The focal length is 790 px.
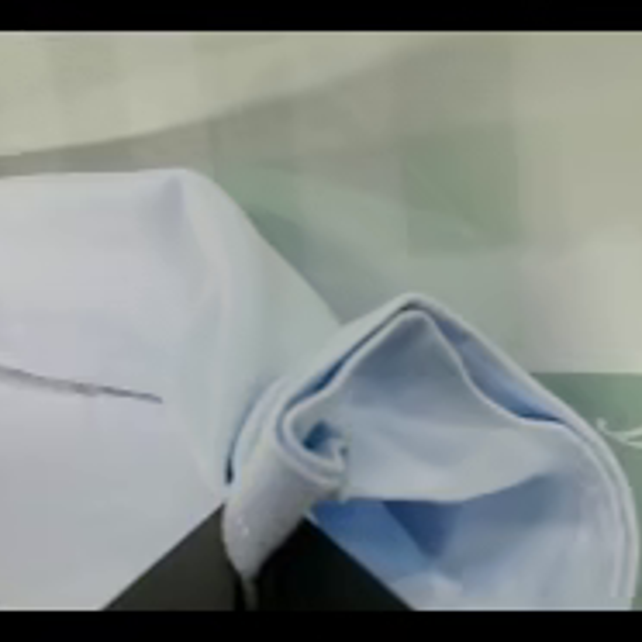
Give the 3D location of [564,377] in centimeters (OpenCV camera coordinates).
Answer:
(7.8, 1.9, 26.2)

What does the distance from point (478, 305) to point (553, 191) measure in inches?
1.71

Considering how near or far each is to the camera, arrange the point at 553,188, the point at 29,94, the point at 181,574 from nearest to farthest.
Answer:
the point at 181,574
the point at 553,188
the point at 29,94

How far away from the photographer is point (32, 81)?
1.118ft

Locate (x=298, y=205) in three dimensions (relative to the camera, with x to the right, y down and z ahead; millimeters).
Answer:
(-8, -43, 294)

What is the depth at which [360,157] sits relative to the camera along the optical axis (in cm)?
27.8

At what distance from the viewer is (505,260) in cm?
26.3

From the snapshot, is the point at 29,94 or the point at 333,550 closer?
the point at 333,550

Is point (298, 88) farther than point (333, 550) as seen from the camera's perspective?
Yes

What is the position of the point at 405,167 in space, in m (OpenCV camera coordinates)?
(0.028, -0.051, 0.271)

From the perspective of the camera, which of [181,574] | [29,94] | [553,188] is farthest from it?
[29,94]

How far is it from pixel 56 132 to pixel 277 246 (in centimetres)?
11.9

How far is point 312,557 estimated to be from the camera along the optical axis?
151 millimetres

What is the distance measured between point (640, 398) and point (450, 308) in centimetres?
6.5

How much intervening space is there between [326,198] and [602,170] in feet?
0.30

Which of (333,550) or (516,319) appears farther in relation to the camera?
(516,319)

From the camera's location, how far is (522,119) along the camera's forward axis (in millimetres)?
250

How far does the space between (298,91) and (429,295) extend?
0.09 metres

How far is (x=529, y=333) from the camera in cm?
26.4

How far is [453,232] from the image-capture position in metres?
0.27

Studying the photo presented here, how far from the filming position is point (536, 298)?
0.855 ft

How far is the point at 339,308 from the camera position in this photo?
0.30 m

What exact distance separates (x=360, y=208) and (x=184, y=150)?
0.08 meters
